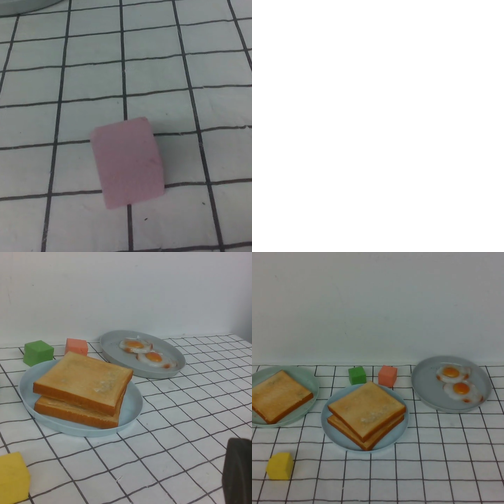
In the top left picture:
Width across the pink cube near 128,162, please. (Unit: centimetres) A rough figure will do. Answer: Around 3 centimetres, I'd say.
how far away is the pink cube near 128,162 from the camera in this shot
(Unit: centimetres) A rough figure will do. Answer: Looks like 24 centimetres.
